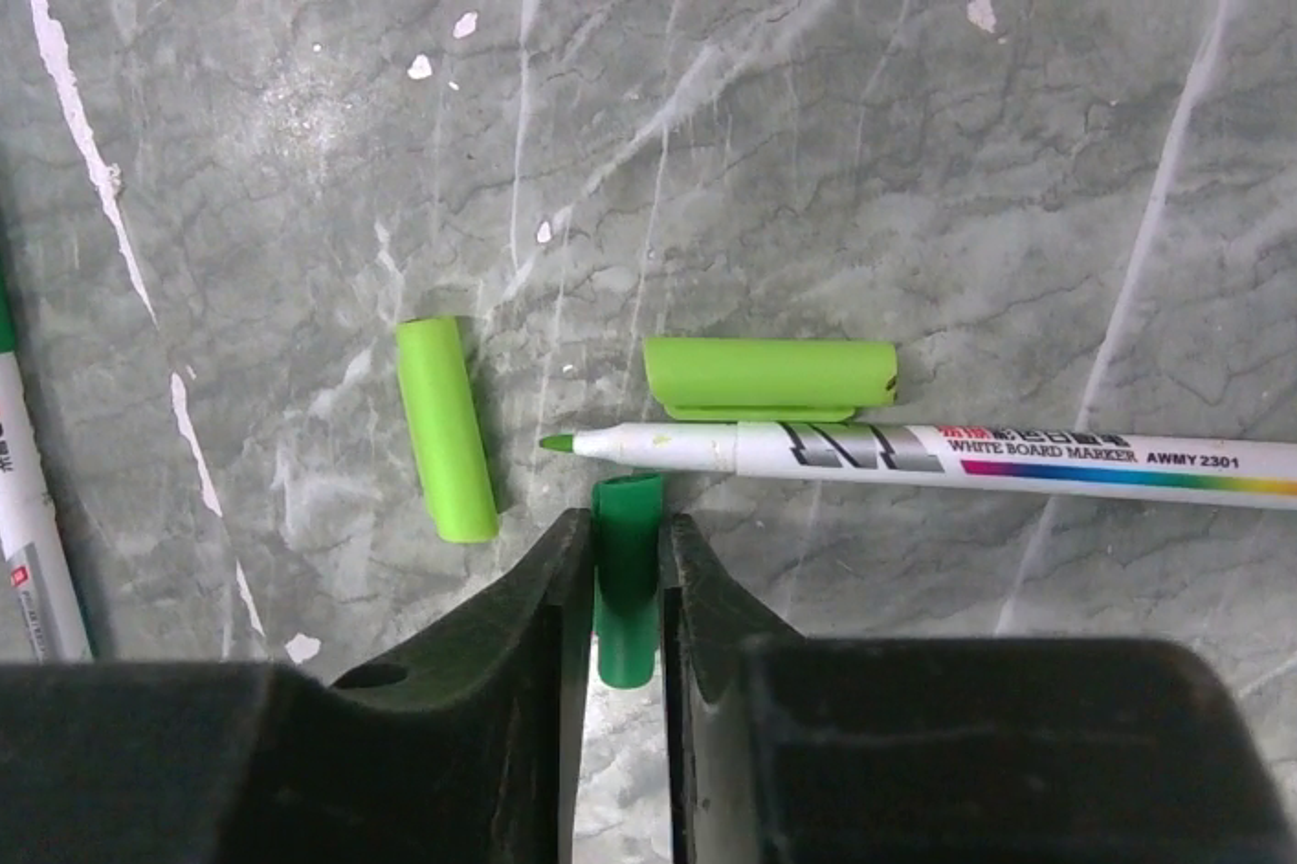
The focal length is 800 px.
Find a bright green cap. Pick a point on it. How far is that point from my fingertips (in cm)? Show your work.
Where the fingertips would meet: pixel (629, 537), depth ≈ 14.9 cm
Bright green cap: pixel (723, 380), depth ≈ 13.5 cm
Forward = object depth - fingertip depth = 13.5 - 14.9 = -1.4 cm
Right of the fingertips ≈ 1.6 cm
Down from the fingertips ≈ -2.8 cm
Distance = √(forward² + right² + down²) = √((-1.4)² + 1.6² + (-2.8)²) = 3.5 cm
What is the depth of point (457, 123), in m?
0.140
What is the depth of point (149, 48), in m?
0.145
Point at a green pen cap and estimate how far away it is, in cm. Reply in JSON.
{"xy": [626, 496], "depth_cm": 14.3}
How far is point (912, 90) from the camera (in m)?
0.128
